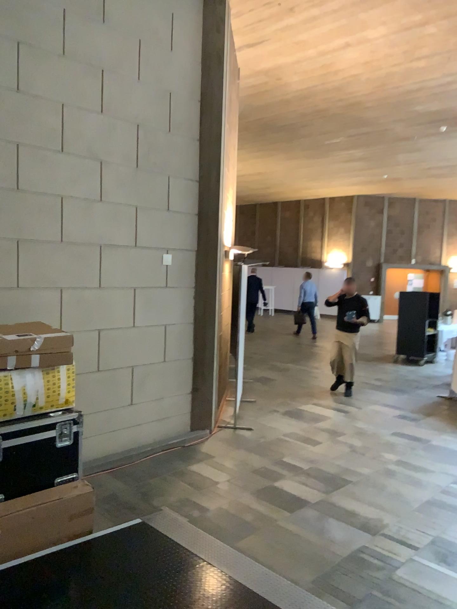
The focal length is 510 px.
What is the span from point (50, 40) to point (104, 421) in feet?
11.1

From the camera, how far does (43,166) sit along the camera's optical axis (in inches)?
169

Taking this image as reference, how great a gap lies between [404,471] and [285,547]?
1.85 meters

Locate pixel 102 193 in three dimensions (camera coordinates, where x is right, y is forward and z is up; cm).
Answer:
(-117, 470, 102)

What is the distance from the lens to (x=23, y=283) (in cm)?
425

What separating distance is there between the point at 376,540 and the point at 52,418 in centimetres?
243

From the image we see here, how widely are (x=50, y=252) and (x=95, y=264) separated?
0.45 m

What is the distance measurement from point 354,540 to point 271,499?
2.57ft

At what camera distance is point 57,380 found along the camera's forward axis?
3.60 meters

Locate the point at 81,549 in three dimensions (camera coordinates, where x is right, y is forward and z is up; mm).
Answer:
(-1007, 3453, -1674)

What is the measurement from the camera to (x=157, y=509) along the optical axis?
12.9ft

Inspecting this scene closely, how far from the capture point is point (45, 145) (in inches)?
169

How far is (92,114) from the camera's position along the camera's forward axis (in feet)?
14.9

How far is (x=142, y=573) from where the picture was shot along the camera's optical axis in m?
3.09

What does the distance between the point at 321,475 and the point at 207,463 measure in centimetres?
106

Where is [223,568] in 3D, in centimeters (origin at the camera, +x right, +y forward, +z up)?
(-4, 319, -167)

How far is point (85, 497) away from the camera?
11.6ft

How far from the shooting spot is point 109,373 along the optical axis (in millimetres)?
4883
